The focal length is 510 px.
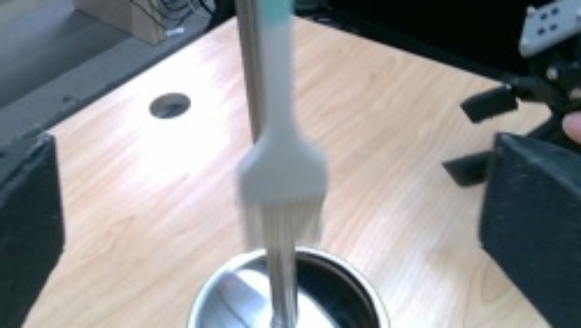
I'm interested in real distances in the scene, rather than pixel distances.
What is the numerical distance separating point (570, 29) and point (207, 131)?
0.340 metres

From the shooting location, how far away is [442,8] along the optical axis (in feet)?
3.501

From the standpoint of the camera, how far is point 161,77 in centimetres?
62.1

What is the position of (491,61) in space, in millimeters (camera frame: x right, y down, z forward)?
(399, -208, 1066)

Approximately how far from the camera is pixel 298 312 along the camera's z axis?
15.34 inches

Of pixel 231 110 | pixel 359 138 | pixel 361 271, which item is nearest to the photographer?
pixel 361 271

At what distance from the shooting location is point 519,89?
1.367ft

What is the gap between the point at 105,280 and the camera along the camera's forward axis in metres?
0.415

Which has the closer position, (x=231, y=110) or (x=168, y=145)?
(x=168, y=145)

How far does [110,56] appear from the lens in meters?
1.748

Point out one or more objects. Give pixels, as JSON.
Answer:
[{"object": "bristles", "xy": [280, 201]}]

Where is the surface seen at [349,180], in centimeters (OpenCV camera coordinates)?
(5.4, 1.4, 49.0)

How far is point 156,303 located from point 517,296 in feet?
0.890

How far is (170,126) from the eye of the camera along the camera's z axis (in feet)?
1.818

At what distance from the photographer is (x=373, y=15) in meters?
1.210

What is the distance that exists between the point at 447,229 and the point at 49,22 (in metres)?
1.999

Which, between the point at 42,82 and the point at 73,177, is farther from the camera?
the point at 42,82

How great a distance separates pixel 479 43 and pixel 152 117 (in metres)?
0.755
